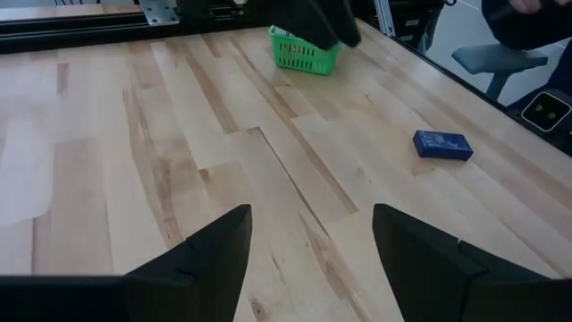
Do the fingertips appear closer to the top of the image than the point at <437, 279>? yes
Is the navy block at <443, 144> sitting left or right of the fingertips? right
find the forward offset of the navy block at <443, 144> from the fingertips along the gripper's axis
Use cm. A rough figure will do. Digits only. 24
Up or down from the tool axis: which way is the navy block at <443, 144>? down
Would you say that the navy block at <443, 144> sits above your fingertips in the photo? yes
